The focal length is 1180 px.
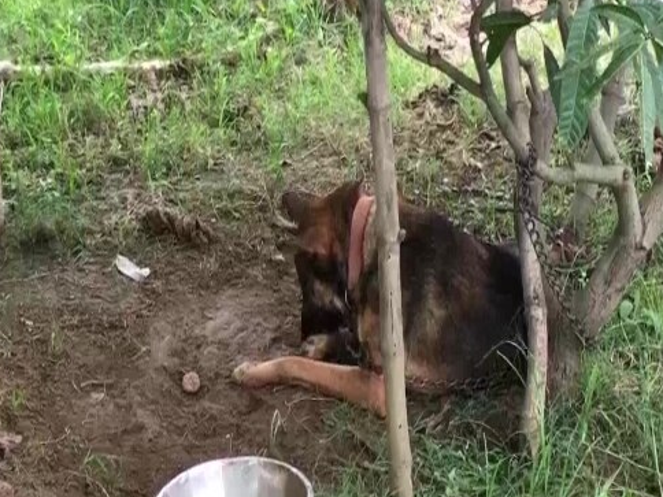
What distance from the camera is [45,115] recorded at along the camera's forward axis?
3.87 metres

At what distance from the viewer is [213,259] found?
11.1ft

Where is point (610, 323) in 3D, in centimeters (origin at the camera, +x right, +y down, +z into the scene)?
(70, 19, 295)

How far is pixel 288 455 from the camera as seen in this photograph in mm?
2699

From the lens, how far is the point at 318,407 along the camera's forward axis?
283 cm

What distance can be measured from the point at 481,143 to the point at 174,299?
3.92ft

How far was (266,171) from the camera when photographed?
12.2 feet

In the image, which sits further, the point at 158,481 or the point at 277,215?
the point at 277,215

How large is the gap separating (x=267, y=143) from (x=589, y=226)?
1128 mm

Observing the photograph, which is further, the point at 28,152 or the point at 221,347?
the point at 28,152

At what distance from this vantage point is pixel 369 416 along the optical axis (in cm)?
279

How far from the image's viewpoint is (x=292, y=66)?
4.18 m

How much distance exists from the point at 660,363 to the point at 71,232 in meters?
1.70

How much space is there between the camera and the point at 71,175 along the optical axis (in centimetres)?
366

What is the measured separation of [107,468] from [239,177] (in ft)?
4.18

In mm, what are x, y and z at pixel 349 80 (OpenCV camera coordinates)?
(64, -584, 4088)

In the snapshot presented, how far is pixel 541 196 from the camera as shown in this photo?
10.5ft

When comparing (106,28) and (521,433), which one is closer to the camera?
(521,433)

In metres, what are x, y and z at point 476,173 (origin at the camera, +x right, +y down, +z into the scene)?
(0.45, -0.24, 3.69)

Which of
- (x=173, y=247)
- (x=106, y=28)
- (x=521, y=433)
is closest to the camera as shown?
(x=521, y=433)

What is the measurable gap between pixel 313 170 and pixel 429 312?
1009 mm

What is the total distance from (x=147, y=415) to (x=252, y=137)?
4.29ft

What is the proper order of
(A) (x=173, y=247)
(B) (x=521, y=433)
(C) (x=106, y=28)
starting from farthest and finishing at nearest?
(C) (x=106, y=28) → (A) (x=173, y=247) → (B) (x=521, y=433)
